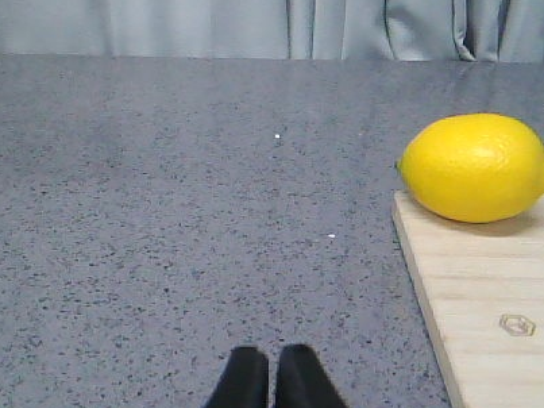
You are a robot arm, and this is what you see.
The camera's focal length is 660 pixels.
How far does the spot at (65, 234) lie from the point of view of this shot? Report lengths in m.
0.430 meters.

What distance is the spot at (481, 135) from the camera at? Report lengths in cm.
38.7 centimeters.

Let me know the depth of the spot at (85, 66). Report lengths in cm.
69.9 centimeters.

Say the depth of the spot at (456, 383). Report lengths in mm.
303 millimeters.

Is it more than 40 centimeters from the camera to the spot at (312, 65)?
Yes.

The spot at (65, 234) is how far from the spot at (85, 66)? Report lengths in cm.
32.1 centimeters.

